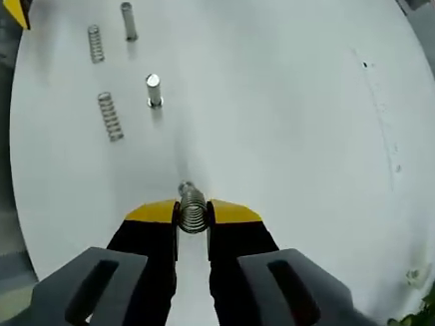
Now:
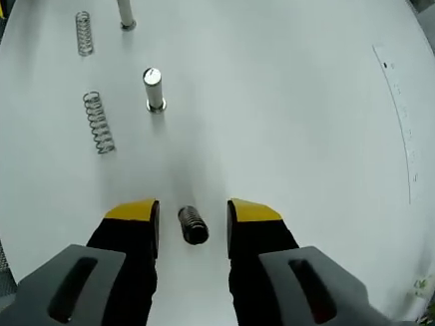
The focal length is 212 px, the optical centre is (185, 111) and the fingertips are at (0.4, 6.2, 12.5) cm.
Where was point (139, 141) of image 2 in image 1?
[142, 131]
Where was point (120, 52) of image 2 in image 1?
[126, 59]
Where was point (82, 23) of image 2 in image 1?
[92, 34]
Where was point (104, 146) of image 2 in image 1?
[115, 134]
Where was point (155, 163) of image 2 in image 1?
[155, 149]
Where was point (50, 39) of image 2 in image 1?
[65, 49]
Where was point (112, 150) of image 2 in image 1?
[121, 138]
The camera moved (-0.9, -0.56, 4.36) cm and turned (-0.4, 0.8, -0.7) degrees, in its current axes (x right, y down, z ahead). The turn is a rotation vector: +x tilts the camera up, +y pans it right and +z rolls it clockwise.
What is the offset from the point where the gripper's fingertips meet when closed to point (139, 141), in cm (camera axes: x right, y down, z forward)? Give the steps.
Match in image 1: (142, 131)
Lens distortion: small
Corrected for the turn = (142, 131) rotated by (0.4, -0.8, 0.7) degrees = (139, 129)
Shift in y = 129 - 141 = -12 px
Pixels from centre = 129 - 111 = 18 px
Depth = (focal length × move down - pixels from centre × move ahead) / shift = (212 × (-0.56) - 18 × 4.36) / (-12) = (-118.72 - 78.48) / (-12) = -197.2 / (-12) = 16.4 cm
Right of the camera = (x - centre x) × depth / focal length = (139 - 185) × 16.4 / 212 = -3.6 cm
Down from the camera = (y - centre y) × depth / focal length = (141 - 111) × 16.4 / 212 = 2.3 cm
Offset = (right, down, depth) - fingertips = (-3.6, 2.3, 16.4) - (0.4, 6.2, 12.5) = (-4.0, -3.9, 3.9) cm
Between the fingers? no
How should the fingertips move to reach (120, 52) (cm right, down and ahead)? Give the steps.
Match in image 1: (126, 59)
Lens distortion: small
Corrected for the turn = (126, 59) rotated by (0.4, -0.8, 0.7) degrees = (123, 56)
Shift in y = 56 - 52 = 4 px, too small to triangulate
Depth ≈ 19.6 cm
Right of the camera ≈ -6.4 cm
Down from the camera ≈ -5.8 cm
Offset = (right, down, depth) - fingertips = (-6.4, -5.8, 19.6) - (0.4, 6.2, 12.5) = (-6.8, -12.0, 7.1) cm
Between the fingers? no
